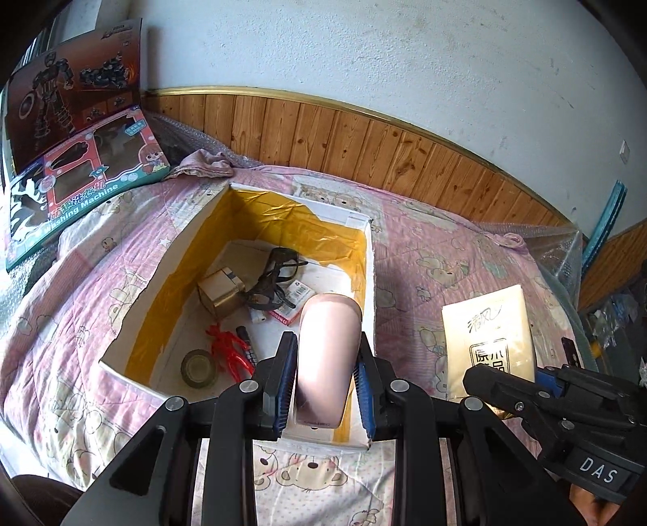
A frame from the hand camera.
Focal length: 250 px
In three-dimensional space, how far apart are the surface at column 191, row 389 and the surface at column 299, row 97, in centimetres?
Around 65.1 centimetres.

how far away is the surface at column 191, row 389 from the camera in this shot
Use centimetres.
The depth is 24.3 centimetres.

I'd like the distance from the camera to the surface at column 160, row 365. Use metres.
Approximately 0.235 metres.

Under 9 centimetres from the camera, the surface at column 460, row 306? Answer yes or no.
no

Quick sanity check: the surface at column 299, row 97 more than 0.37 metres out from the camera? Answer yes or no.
yes

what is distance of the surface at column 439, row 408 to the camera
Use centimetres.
Maybe 6.7 centimetres.

